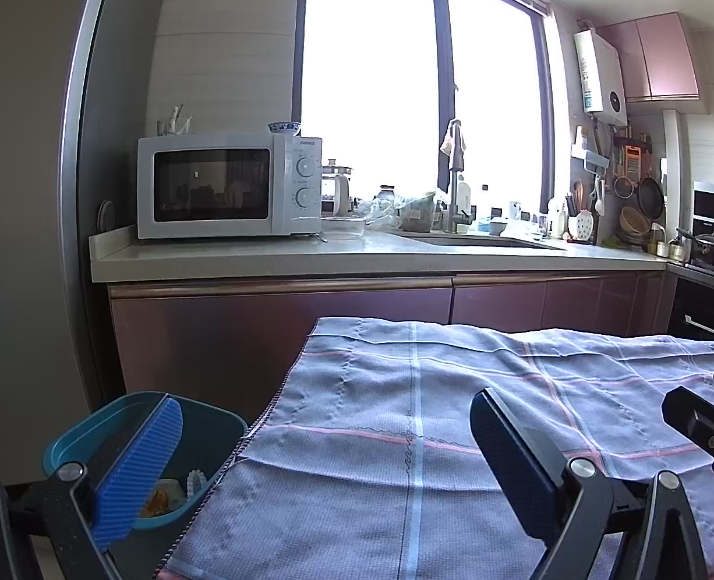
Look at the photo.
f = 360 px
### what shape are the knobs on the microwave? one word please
round

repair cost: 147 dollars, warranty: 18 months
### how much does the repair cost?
the repair costs 147 dollars.

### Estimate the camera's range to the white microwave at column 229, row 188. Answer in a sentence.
In this image, the depth of the white microwave at column 229, row 188 is roughly 77.6 cm.

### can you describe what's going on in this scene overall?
it's a kitchen with a long counter running under a bright window, with appliances, bottles and utensils along it. in front is a surface covered with a bluish checked cloth, and a bin sits to its left. dark gripper parts show up along the bottom of the view.

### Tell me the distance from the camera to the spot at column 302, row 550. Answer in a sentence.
The z-distance from the camera to the spot at column 302, row 550 is 16.3 cm.

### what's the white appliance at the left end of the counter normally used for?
it's normally used for heating up food and drinks.

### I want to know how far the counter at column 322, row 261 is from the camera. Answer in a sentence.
Seen from the camera, the counter at column 322, row 261 lies at a depth of 68.2 cm.

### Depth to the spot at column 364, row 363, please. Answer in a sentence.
The depth of the spot at column 364, row 363 is 39.6 cm.

